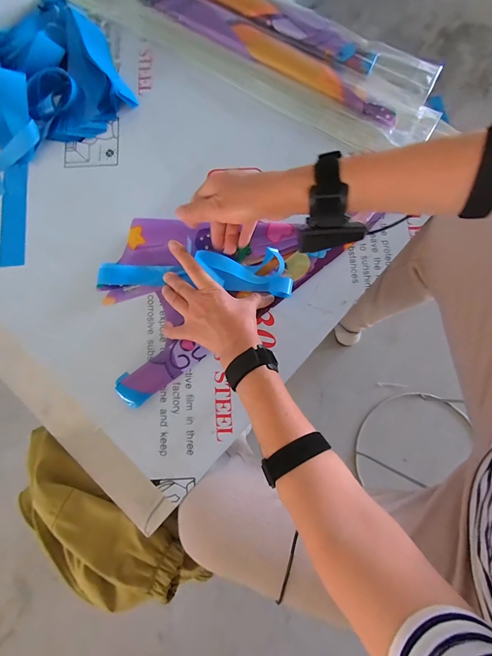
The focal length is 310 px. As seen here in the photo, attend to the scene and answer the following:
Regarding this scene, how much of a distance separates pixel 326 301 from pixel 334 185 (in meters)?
0.212

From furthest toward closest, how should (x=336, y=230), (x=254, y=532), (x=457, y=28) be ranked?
(x=457, y=28)
(x=254, y=532)
(x=336, y=230)

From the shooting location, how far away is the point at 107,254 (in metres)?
0.488

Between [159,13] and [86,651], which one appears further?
[86,651]

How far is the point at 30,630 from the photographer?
0.757m

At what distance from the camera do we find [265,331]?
467 millimetres

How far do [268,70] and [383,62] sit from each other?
0.198 m

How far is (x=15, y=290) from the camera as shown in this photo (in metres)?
0.467

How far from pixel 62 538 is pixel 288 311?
18.00 inches

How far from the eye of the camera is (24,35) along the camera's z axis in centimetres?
52.6

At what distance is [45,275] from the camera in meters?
0.473

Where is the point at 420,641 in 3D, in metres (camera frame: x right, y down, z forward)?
(0.098, 0.176, 0.175)

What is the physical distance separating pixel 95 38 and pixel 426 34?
46.74 inches

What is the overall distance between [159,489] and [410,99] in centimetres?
72.4

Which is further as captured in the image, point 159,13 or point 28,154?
point 159,13

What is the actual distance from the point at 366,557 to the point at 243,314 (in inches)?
10.65

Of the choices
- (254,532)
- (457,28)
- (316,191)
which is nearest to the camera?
(316,191)

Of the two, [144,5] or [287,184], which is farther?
[144,5]

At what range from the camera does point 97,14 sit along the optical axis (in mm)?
575

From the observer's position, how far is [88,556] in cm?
43.9

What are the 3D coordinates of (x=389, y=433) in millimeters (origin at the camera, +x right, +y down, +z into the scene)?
(398, 292, 866)

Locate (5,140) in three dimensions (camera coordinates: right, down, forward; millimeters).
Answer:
(-393, -305, 509)

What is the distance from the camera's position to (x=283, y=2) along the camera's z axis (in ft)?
1.816
